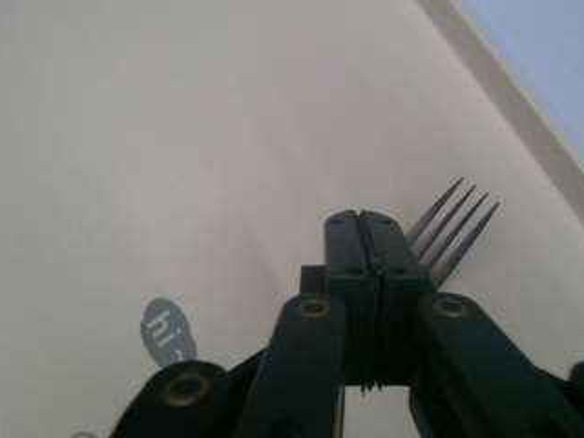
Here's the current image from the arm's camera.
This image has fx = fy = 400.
which one is more distant the spot at pixel [250, 296] or the spot at pixel [83, 110] The spot at pixel [83, 110].
Checking: how far is the spot at pixel [533, 61] from my camera right now? Approx. 189mm.
Please tell me the depth of the spot at pixel [287, 188] as seen from the camera. Approx. 176mm.
So how far is the spot at pixel [254, 145] from the spot at pixel [287, 188]? Approx. 26mm.
